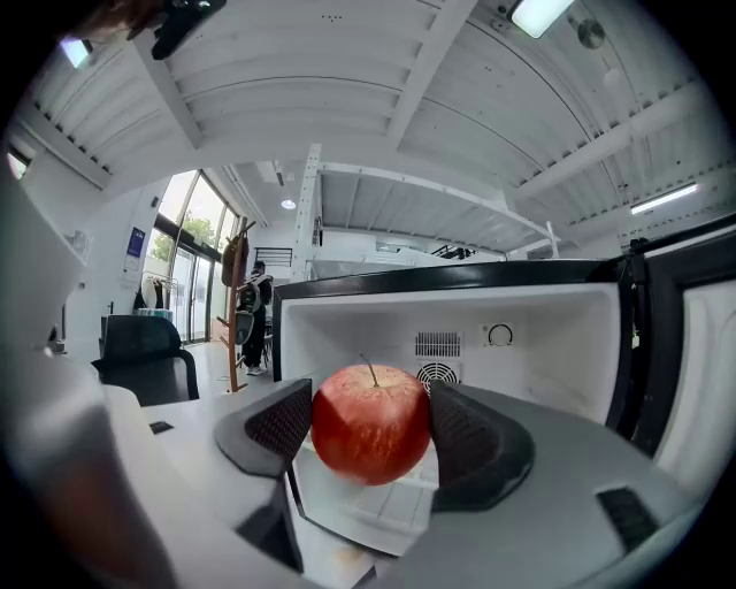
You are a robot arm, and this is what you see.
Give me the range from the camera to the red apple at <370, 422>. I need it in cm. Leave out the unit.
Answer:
7.2
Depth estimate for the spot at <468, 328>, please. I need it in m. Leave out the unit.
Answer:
0.301
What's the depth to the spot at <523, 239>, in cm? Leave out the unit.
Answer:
119.4
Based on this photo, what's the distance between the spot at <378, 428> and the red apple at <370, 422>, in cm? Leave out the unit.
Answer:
0.5
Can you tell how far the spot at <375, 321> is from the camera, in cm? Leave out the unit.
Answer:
37.9
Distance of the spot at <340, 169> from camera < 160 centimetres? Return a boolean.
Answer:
true
